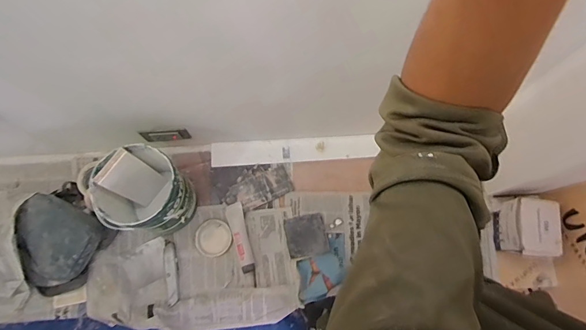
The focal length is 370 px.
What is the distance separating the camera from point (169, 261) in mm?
900

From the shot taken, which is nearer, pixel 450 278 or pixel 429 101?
pixel 450 278

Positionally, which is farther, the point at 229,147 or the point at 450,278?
the point at 229,147

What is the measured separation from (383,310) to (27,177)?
42.71 inches

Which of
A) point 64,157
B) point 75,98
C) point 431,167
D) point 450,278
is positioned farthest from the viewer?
point 64,157

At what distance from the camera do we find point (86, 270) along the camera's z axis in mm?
877

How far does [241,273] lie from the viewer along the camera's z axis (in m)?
0.900

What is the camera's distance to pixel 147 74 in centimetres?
80.2

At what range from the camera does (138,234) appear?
0.943m

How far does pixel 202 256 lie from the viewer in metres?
0.910

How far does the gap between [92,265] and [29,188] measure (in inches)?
10.96

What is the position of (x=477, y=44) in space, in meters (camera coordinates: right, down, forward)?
(0.099, -0.064, 0.195)

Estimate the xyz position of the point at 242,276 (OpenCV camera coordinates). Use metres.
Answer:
(-0.124, 0.273, 0.899)

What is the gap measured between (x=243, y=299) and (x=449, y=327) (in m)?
0.763

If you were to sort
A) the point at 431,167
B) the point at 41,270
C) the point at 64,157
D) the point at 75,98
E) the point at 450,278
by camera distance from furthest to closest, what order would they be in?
the point at 64,157, the point at 41,270, the point at 75,98, the point at 431,167, the point at 450,278

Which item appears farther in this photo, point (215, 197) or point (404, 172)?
point (215, 197)

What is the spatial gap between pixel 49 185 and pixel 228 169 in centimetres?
47.0

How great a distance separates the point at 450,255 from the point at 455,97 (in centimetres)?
9.6

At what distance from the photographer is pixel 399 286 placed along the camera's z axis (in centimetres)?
20.3

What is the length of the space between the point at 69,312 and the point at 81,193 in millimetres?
281

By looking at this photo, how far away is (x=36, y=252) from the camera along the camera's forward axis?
0.870m

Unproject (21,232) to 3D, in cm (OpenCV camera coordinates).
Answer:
(-62.3, 15.6, 84.0)

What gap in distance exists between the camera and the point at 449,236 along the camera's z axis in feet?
0.694
